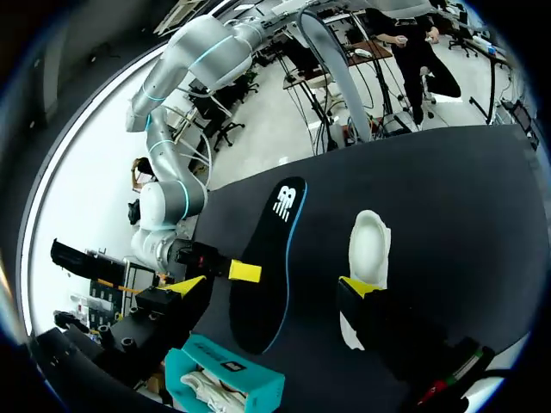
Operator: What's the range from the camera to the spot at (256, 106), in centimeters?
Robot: It's about 301 cm away.
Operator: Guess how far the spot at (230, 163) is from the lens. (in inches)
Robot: It's roughly 100 in from the lens.
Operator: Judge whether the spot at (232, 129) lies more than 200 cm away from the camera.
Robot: yes
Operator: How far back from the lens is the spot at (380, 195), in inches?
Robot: Depth: 16 in.
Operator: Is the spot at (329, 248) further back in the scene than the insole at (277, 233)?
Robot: yes
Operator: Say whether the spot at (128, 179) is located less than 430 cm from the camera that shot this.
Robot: yes
